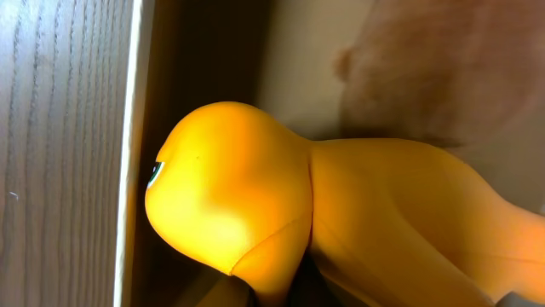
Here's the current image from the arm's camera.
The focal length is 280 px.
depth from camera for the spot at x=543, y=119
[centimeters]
Roughly 13.9 cm

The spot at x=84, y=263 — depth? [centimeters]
Roughly 17.8 cm

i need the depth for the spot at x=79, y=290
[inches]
Roughly 7.2 in

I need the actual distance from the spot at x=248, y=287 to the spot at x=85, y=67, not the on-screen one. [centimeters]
Roughly 15.2 cm

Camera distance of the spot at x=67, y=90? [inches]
Roughly 6.0 in

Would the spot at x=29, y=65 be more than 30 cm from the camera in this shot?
No

